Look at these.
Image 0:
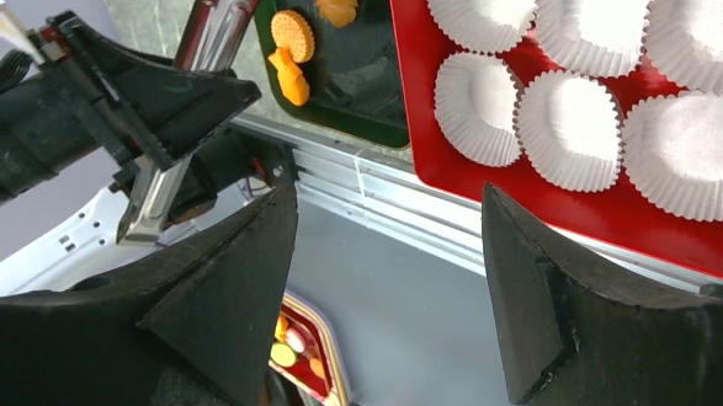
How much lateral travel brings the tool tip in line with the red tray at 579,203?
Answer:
0.114 m to the right
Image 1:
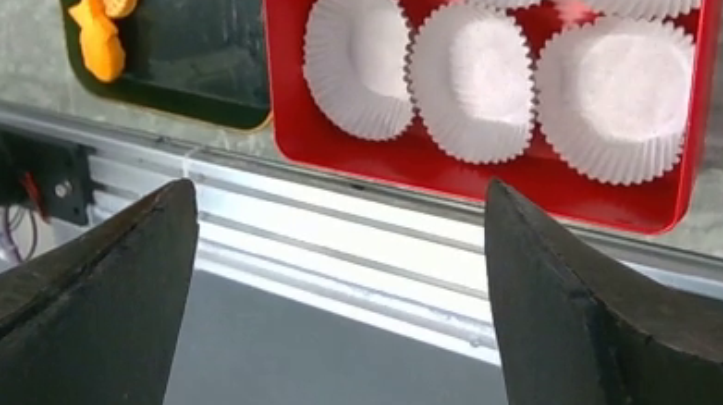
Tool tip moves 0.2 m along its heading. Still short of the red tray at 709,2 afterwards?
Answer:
No
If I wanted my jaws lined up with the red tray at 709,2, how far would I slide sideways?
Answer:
0.129 m to the right
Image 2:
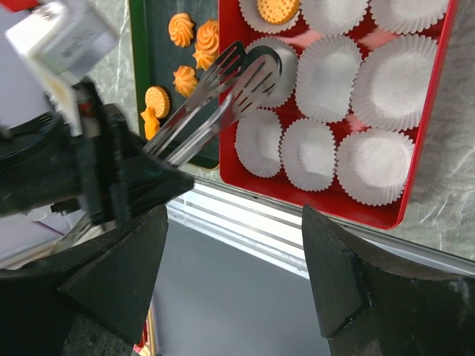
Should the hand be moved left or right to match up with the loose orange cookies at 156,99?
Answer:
Left
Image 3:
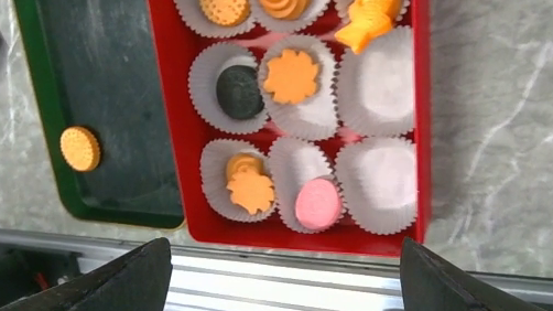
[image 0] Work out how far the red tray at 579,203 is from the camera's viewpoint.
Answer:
Roughly 0.300 m
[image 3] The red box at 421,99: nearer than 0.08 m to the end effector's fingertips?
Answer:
No
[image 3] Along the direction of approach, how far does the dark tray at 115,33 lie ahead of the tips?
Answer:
Roughly 0.305 m
